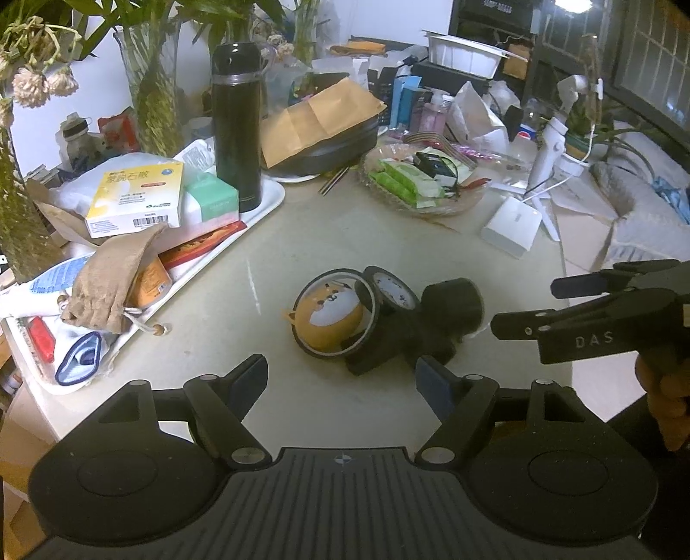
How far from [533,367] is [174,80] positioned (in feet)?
1.995

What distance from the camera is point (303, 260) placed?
0.389 meters

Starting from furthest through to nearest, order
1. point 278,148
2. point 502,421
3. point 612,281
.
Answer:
point 278,148 → point 612,281 → point 502,421

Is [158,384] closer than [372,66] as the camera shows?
Yes

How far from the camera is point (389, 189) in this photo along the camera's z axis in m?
0.486

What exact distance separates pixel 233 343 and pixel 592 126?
652mm

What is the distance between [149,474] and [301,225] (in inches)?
16.25

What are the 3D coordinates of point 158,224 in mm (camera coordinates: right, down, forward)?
(-191, -65, 289)

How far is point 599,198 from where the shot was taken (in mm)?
1136

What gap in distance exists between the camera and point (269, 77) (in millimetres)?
615

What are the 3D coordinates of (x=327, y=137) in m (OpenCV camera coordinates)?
(-0.022, -0.221, 0.437)

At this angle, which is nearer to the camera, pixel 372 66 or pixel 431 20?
pixel 372 66

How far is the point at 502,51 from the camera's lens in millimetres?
624

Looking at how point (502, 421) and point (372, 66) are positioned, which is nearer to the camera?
point (502, 421)

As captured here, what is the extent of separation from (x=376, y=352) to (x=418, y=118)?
25.23 inches

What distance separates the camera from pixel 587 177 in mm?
1309

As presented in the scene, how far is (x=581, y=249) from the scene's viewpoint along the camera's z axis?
1.116 m

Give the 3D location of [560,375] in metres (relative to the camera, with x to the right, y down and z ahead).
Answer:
(0.251, 0.102, 0.295)

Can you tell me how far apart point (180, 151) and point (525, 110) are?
1203mm

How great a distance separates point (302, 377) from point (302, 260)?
15.8 cm

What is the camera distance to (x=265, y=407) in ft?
0.840

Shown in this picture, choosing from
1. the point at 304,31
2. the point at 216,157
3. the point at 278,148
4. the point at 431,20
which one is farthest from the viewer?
the point at 431,20

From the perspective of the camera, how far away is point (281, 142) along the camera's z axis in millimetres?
445
